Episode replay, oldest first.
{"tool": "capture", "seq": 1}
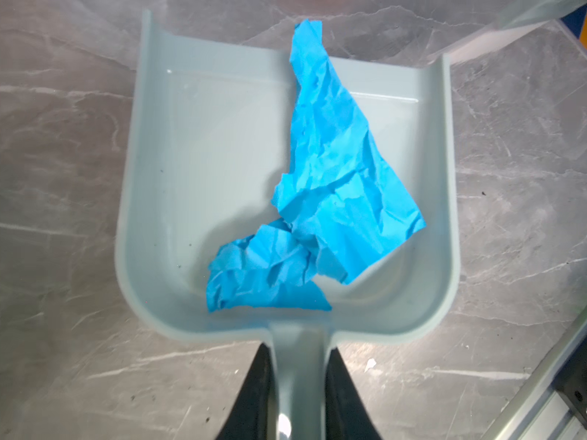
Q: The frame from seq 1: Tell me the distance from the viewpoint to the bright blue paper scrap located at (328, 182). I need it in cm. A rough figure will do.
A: Maybe 11 centimetres.
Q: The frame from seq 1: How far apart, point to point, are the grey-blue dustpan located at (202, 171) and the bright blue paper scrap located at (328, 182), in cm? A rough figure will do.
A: They're about 6 centimetres apart.
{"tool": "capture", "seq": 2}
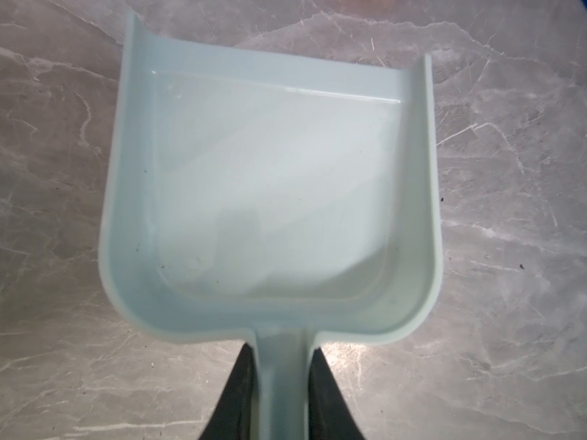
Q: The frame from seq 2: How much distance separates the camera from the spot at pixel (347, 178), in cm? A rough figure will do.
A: Close to 12 centimetres.
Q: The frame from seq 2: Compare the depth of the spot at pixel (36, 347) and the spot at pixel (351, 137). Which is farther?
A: Probably the spot at pixel (36, 347).
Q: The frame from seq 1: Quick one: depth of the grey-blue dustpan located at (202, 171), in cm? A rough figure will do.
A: About 11 centimetres from the camera.
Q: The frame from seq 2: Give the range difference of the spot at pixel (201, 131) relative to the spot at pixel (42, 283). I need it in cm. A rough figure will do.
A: I'd say -6 centimetres.
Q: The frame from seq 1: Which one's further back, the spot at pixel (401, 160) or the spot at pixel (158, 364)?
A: The spot at pixel (158, 364) is the farther one.
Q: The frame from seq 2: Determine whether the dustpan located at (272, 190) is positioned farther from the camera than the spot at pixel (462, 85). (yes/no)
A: no
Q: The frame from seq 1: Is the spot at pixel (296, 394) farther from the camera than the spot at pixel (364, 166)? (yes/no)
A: no
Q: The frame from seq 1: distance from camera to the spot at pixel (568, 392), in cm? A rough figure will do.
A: Somewhere near 25 centimetres.
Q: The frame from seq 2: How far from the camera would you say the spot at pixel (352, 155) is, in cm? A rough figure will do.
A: It's roughly 12 centimetres from the lens.
